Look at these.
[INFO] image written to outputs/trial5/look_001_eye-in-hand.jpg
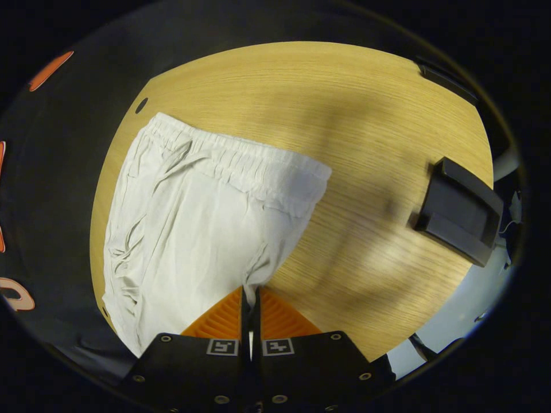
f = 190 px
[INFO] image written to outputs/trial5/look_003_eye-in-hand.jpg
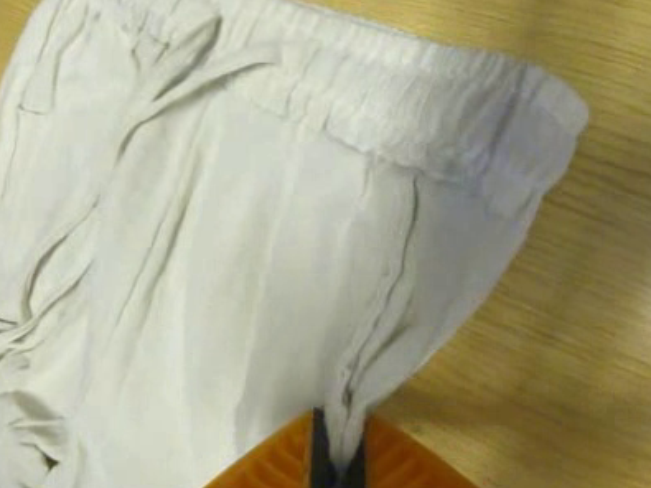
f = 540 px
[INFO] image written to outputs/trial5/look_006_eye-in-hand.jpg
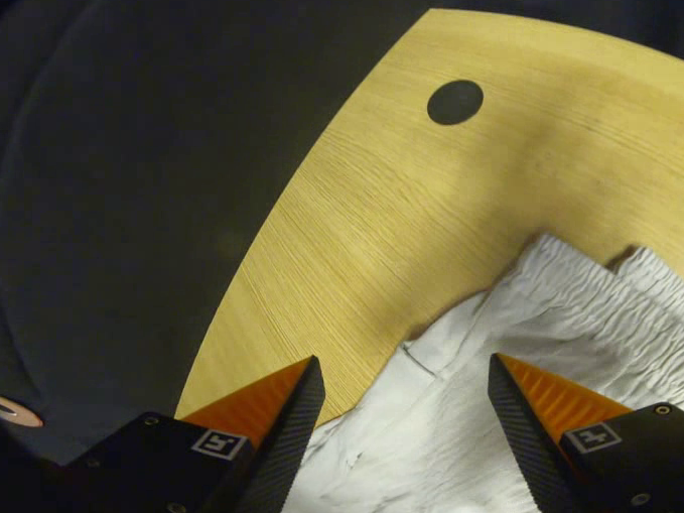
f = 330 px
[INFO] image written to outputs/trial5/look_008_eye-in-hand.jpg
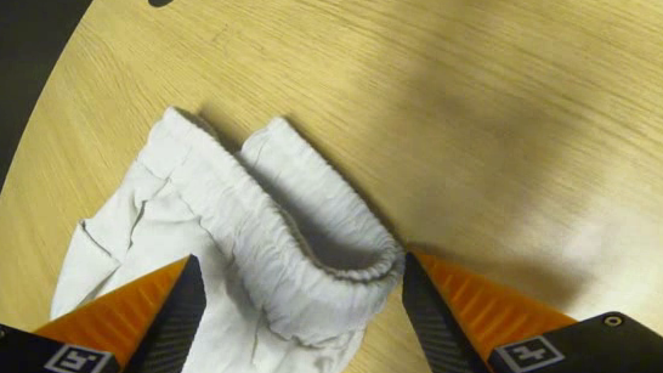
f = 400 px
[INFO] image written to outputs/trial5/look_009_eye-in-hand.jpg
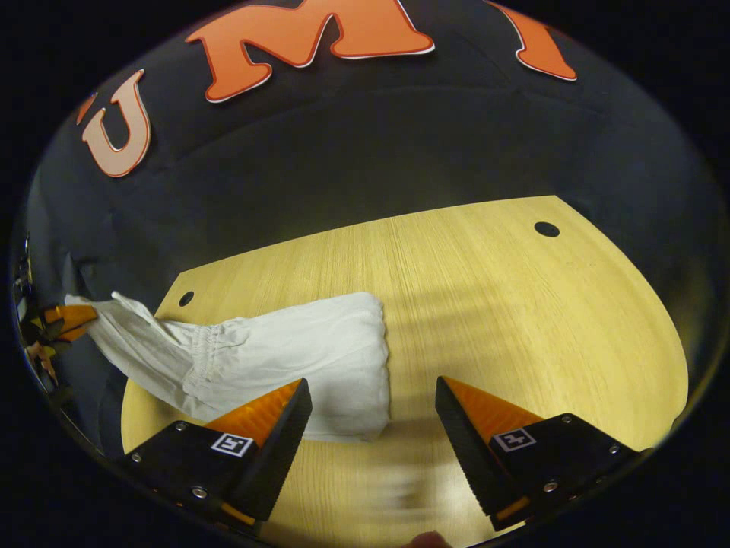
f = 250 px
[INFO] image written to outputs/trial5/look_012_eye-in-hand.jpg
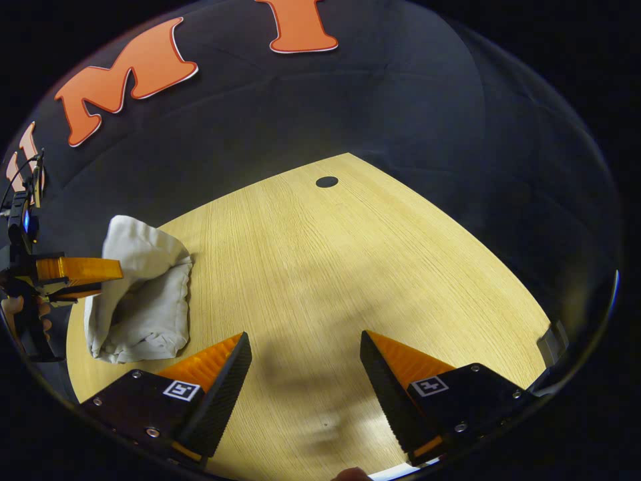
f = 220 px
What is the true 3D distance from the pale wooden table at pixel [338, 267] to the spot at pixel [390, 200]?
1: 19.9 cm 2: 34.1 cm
1

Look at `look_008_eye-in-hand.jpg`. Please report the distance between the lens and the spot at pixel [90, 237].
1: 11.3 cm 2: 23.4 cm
2

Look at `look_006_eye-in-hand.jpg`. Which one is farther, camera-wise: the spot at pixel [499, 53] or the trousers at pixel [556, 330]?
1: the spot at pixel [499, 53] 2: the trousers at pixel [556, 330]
1

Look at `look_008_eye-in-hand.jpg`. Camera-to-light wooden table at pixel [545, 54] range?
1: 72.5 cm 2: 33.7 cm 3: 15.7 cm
3

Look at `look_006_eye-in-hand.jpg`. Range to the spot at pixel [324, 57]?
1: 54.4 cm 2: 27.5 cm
2

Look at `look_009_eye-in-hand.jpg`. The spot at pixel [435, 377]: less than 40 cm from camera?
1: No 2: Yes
2

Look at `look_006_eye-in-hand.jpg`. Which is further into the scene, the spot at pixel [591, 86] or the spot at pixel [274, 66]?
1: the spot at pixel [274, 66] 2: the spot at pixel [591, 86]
1

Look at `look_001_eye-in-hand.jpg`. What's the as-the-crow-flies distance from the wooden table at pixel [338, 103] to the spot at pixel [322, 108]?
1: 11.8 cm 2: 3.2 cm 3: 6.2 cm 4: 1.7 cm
4

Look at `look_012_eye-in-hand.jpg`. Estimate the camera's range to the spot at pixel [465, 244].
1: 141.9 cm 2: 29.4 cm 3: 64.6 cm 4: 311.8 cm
2

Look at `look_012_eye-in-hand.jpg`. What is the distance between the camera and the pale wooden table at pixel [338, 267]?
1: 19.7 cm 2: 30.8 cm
2

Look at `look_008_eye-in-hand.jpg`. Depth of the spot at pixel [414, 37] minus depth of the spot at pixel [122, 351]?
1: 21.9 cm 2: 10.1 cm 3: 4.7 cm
2

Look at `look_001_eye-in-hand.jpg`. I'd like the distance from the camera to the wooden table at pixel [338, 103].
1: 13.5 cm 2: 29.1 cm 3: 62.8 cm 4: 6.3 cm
1

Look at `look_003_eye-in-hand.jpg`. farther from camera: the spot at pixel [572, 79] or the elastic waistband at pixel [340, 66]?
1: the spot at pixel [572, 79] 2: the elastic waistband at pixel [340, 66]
2

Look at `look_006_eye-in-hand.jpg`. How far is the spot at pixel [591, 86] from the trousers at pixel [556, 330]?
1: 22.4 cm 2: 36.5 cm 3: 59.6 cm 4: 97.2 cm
1

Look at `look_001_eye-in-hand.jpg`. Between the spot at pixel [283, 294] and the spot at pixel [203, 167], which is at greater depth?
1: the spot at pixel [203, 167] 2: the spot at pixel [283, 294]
1

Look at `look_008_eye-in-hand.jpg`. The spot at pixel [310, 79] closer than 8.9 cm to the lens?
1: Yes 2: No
2

